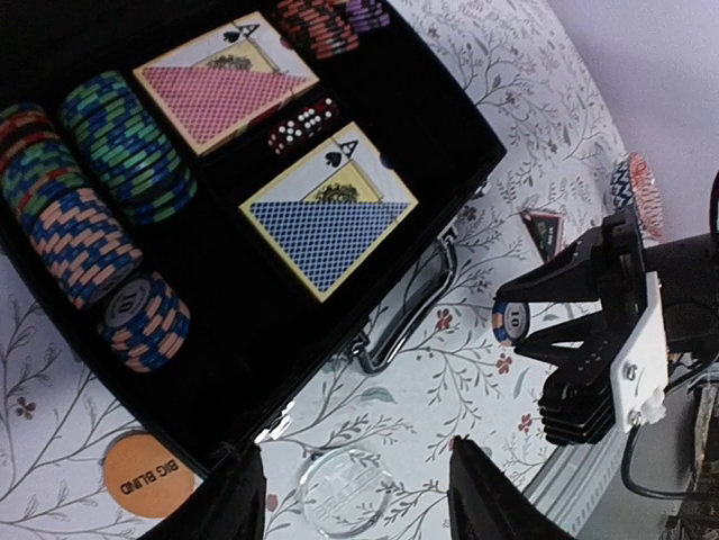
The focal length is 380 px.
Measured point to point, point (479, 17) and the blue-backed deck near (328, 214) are 13 inches apart.
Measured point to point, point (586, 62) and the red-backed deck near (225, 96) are 24 inches apart.
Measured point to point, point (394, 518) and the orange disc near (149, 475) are 6 inches apart.
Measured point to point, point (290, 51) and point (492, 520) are 10 inches apart.
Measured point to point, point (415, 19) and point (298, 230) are 10 inches apart.
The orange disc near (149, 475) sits 6 inches from the camera.
